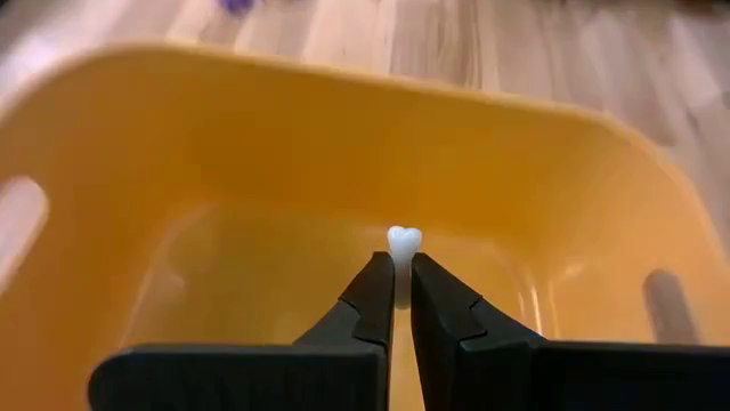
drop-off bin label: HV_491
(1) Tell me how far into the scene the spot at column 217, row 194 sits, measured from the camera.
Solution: 0.171 meters
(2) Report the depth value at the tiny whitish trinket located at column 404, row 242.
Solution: 0.104 meters
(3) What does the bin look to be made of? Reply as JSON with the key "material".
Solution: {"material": "plastic"}
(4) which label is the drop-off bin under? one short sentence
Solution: The drop-off bin's label is HV_491.
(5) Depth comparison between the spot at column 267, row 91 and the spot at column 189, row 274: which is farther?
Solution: The spot at column 189, row 274
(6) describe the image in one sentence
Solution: A black two-fingered gripper holds a small white object over an orange-yellow bin that sits on a wood-look surface.
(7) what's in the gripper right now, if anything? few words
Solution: a small white bone-shaped piece
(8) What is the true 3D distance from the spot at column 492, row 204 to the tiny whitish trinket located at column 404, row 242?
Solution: 0.070 meters
